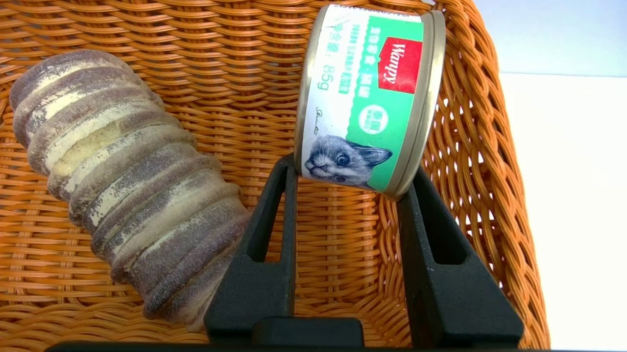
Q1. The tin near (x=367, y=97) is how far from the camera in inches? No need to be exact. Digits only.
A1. 4

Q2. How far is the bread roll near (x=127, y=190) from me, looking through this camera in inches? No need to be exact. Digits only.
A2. 6

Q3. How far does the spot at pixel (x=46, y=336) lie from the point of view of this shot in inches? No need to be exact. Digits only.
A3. 5

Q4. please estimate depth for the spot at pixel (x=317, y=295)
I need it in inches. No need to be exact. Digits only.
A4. 7

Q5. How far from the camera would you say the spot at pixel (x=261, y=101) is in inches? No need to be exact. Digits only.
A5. 8

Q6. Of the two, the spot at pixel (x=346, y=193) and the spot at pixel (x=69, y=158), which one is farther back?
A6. spot at pixel (x=346, y=193)

